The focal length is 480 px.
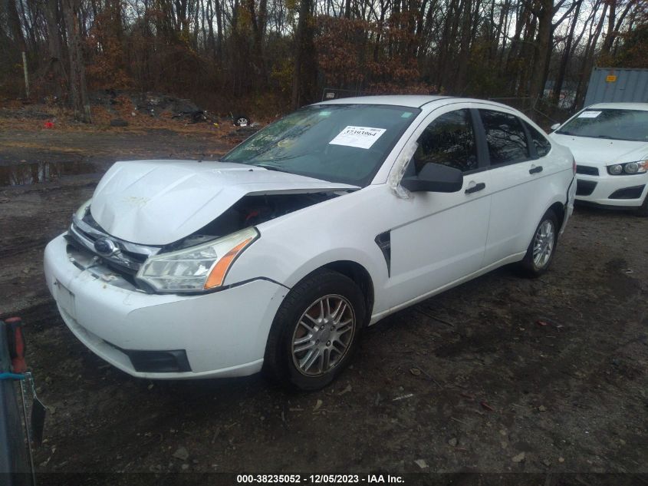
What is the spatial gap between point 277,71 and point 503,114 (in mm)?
24153

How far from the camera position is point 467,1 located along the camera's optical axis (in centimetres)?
1933

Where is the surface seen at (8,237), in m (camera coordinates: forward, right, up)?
(5.20, -3.39, 0.06)

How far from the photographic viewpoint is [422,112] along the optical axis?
3.48 meters

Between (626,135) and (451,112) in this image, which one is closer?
(451,112)

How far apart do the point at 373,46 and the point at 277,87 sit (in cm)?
1116

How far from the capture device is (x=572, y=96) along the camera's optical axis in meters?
27.4

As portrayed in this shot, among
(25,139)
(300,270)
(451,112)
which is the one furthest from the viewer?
(25,139)

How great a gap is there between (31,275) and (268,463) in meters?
3.14

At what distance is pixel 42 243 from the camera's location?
200 inches

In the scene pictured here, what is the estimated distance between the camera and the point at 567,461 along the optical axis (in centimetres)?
246

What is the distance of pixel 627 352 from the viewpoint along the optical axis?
3.54 meters

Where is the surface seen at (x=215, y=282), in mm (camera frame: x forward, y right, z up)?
(2289, -511, -185)

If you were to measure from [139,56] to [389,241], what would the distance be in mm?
24342

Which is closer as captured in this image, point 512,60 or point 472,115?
point 472,115

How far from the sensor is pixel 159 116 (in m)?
20.0

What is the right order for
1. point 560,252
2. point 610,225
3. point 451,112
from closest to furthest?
point 451,112
point 560,252
point 610,225

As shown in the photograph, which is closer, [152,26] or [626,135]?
[626,135]

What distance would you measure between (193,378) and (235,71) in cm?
2550

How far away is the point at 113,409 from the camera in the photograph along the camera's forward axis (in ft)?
8.87

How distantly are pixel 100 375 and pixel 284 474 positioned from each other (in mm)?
1395

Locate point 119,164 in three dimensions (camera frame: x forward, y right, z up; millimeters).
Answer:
(3484, -1474, 563)

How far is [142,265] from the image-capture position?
7.91ft
